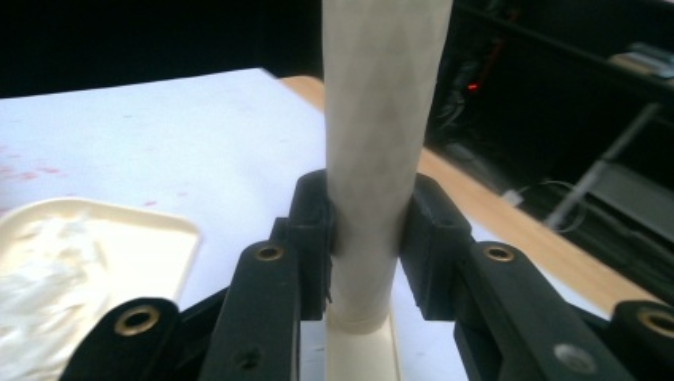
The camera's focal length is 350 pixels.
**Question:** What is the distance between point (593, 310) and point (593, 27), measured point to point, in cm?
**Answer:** Somewhere around 159.4 centimetres.

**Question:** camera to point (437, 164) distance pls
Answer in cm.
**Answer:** Somewhere near 42.7 centimetres.

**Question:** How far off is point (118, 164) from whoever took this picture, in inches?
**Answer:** Its depth is about 11.1 inches.

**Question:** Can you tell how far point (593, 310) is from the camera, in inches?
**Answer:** Looks like 10.8 inches.

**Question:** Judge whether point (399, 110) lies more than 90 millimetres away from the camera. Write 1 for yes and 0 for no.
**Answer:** 0

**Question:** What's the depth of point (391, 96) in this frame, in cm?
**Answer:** 6.7 centimetres.

